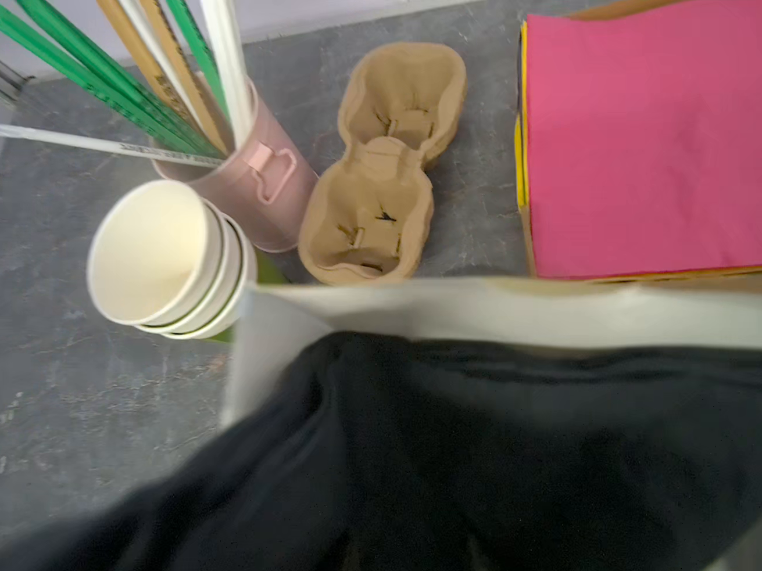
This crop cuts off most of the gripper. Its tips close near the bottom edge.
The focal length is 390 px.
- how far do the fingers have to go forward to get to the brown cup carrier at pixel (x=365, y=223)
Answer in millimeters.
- 301 mm
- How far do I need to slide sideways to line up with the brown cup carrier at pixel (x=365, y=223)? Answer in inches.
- left: 1.4 in
